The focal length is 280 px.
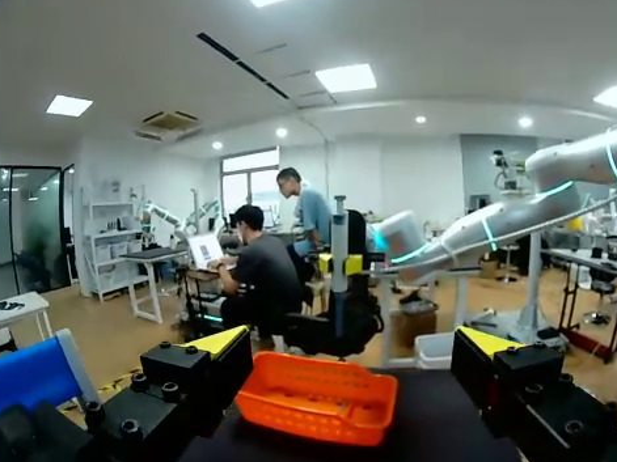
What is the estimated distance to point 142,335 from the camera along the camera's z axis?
2.359 metres

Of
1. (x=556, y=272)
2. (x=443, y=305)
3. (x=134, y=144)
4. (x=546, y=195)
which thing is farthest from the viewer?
(x=134, y=144)

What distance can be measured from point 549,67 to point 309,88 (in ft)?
9.368

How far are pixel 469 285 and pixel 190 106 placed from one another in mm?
4622

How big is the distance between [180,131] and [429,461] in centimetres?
502.2

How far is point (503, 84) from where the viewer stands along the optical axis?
94.81 inches

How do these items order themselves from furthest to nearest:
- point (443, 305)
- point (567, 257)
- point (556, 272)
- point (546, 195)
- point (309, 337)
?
point (556, 272) > point (443, 305) > point (567, 257) > point (309, 337) > point (546, 195)

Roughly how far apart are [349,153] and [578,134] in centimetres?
477.9

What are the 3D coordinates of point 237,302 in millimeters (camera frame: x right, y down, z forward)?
(-538, 532, 1991)

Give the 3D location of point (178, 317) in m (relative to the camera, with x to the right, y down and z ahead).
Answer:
(-1.439, 0.924, 2.703)

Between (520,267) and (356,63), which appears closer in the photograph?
(356,63)

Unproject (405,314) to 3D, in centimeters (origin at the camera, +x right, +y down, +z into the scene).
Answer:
(78.0, 69.6, 211.2)

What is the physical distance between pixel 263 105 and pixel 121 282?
3516mm

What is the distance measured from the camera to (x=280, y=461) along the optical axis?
0.333m

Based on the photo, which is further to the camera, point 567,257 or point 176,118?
point 176,118

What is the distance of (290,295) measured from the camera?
1.800 meters

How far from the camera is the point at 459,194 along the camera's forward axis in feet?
15.194

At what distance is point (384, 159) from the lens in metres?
5.024

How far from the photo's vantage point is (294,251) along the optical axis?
8.068ft

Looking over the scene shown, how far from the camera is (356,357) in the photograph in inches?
79.38

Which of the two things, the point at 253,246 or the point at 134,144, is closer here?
the point at 253,246

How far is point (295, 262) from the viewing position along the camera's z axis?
2462 millimetres

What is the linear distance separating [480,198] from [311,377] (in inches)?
196.77
